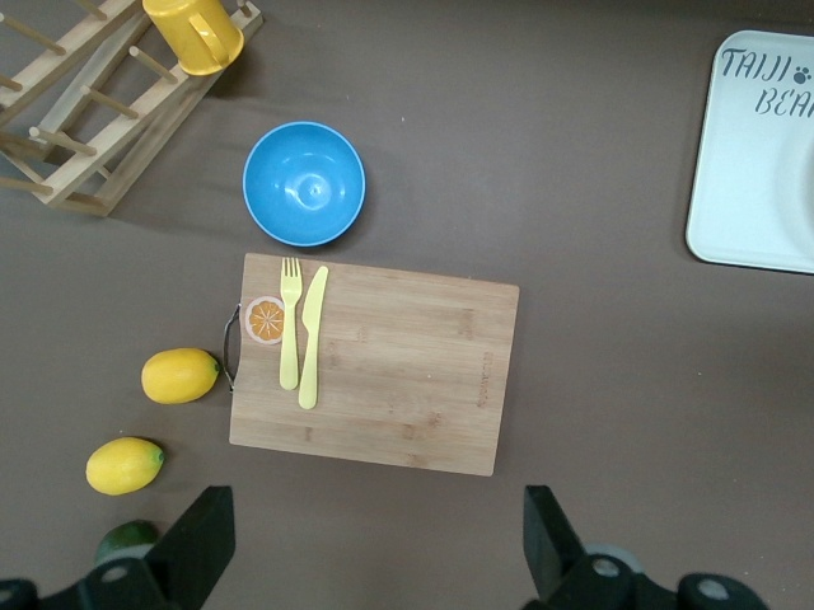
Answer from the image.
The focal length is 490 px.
* **fingertip-to-wooden cutting board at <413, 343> lateral offset:** 13mm to the right
* **the pale yellow knife at <312, 310> left/right of gripper:** left
* **depth at the pale yellow knife at <312, 310>:** 585mm
* **the pale yellow knife at <312, 310> vertical misalignment, end effector frame:** 25mm up
